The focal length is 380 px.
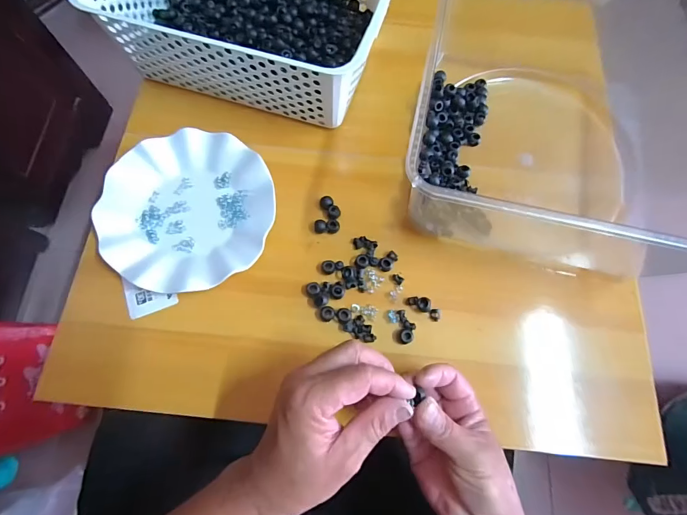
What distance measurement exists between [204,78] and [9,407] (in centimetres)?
69.0

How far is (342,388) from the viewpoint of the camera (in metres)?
0.26

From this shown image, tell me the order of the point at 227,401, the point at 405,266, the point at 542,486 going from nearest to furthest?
the point at 227,401 → the point at 405,266 → the point at 542,486

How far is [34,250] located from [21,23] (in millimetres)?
475

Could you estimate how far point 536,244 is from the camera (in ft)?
1.37

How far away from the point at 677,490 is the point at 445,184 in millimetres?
788

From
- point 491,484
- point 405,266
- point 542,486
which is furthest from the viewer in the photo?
point 542,486

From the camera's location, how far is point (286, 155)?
1.451 feet

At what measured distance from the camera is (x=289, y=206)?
42.2 centimetres

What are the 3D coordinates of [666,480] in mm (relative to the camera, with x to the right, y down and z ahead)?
(613, 422, 740)

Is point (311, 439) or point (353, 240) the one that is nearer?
point (311, 439)

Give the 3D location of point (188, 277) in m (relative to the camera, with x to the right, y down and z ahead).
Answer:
(-0.156, 0.019, 0.380)

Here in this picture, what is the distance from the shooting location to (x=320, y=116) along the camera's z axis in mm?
426

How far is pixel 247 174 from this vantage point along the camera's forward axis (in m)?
0.42

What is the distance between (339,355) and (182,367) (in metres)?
0.18

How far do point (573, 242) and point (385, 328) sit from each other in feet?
0.75

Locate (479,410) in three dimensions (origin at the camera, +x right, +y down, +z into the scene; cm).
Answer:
(11.5, 12.8, 32.5)

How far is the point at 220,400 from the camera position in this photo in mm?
368

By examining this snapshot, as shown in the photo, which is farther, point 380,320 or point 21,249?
point 21,249

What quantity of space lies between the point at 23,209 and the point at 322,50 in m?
0.79

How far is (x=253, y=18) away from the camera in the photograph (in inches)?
17.01

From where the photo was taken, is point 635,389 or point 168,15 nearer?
point 635,389

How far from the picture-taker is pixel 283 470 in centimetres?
25.4
